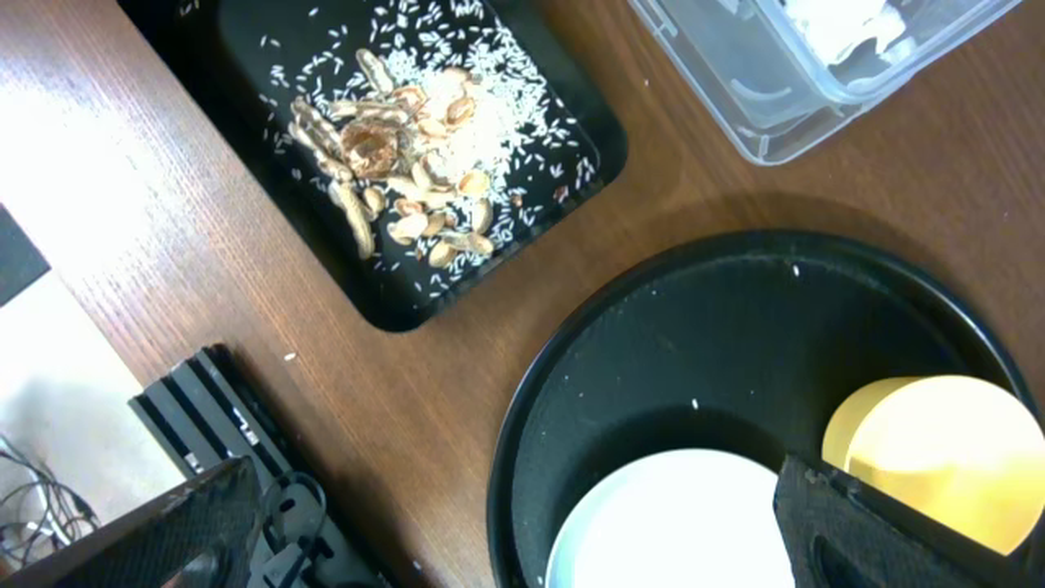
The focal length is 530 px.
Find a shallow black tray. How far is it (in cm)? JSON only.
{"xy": [756, 320], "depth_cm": 35.3}
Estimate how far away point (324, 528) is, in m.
0.33
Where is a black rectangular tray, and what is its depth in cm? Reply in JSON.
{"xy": [213, 35], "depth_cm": 33.9}
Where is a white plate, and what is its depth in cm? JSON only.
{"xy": [670, 528], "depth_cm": 35.8}
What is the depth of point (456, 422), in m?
0.36
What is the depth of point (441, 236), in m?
0.34
